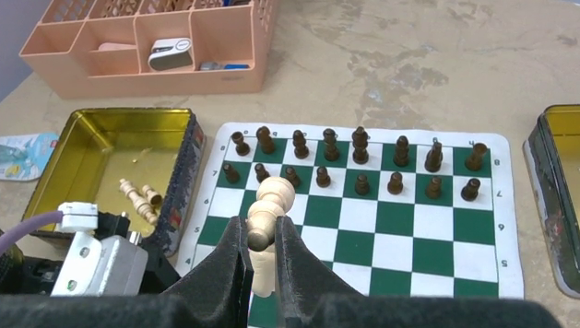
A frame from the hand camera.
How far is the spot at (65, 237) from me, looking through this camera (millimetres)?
411 mm
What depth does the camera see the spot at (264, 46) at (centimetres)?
54.9 cm
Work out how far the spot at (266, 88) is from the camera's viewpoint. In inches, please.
21.2 in
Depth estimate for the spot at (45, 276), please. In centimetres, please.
26.9 cm
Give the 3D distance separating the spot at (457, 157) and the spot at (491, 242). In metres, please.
0.099 m
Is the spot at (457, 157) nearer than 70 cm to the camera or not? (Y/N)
Y
